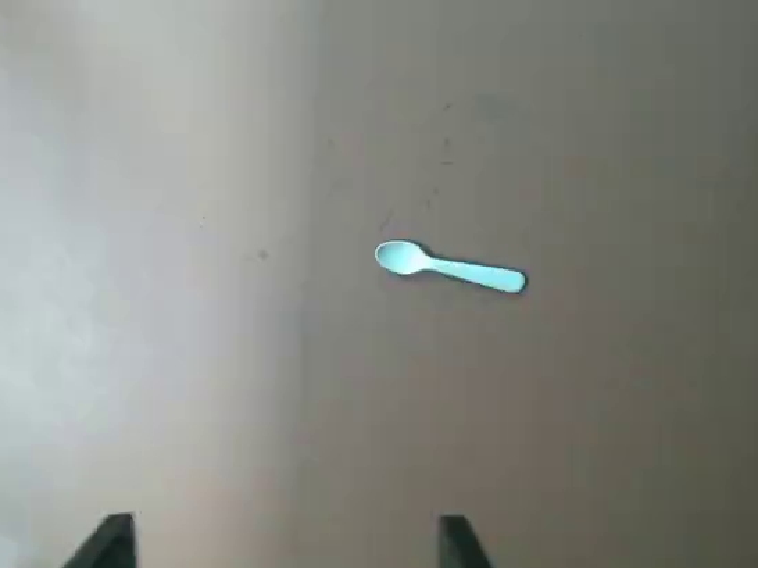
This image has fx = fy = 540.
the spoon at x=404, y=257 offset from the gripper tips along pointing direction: 41.7 cm
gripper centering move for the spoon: 9.4 cm right; 8.8 cm up
